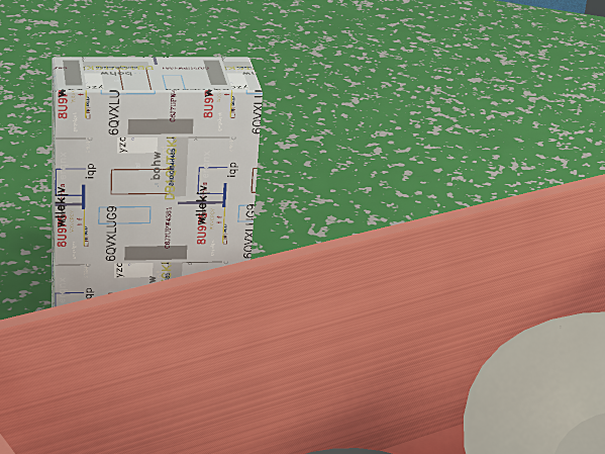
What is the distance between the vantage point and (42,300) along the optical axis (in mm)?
828

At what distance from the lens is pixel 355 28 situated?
1222 mm

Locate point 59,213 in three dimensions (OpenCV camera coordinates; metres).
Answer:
(-0.105, -0.006, 0.669)

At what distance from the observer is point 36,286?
84.0 centimetres

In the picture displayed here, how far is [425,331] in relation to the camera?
71.0 cm

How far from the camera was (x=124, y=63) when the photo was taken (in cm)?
67.3

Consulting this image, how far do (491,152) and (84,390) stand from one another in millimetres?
487

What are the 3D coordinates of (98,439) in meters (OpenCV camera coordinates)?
(-0.083, 0.086, 0.630)

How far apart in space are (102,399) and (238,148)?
0.410 ft

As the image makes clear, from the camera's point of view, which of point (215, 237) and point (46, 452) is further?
point (215, 237)

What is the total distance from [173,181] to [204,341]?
76 mm

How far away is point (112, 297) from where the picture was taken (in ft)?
1.985

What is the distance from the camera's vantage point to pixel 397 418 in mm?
726

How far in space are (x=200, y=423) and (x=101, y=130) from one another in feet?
0.426

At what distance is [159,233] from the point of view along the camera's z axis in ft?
2.237

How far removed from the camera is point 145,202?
67.3cm

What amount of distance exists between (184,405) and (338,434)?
91mm

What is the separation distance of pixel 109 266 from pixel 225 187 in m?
0.063

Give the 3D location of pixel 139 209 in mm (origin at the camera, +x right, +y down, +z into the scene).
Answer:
(-71, -7, 675)
